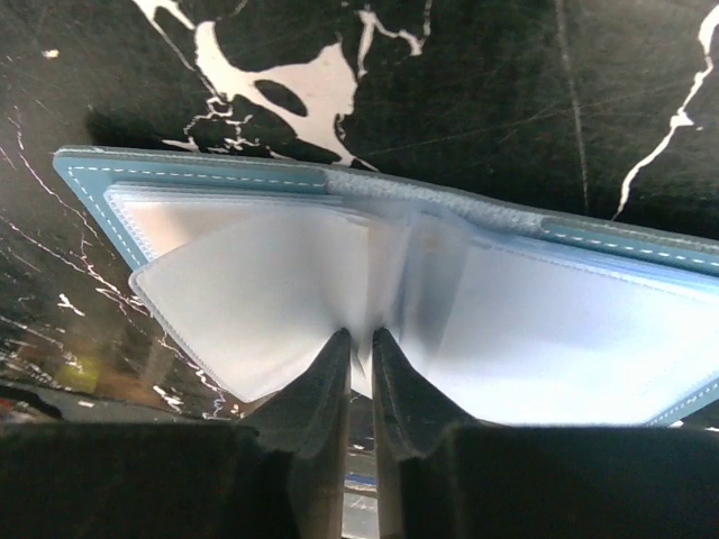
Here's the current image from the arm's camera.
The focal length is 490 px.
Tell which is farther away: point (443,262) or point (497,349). Point (497,349)
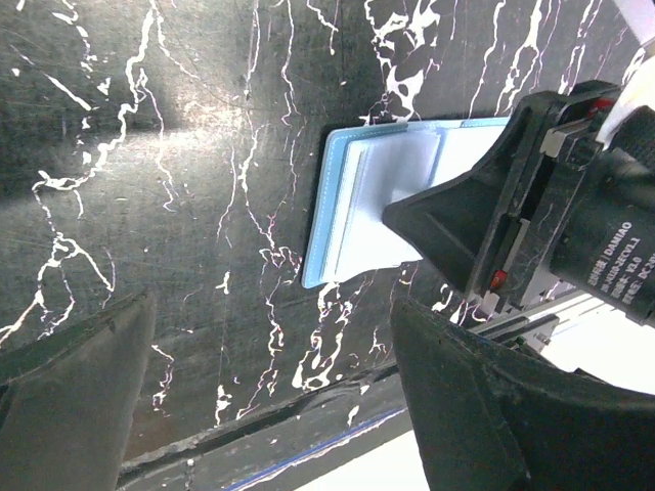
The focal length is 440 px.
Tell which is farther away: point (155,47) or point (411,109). Point (411,109)
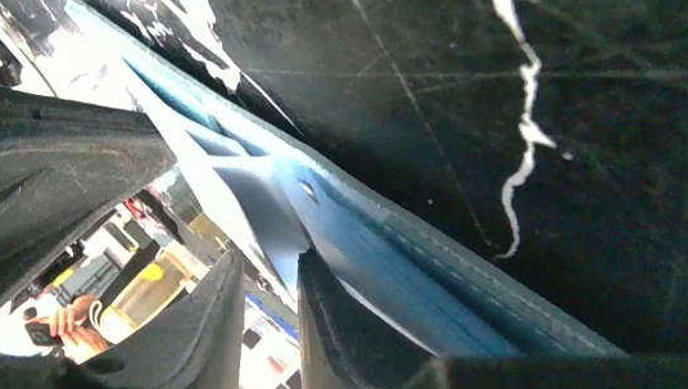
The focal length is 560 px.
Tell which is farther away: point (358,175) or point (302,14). Point (358,175)
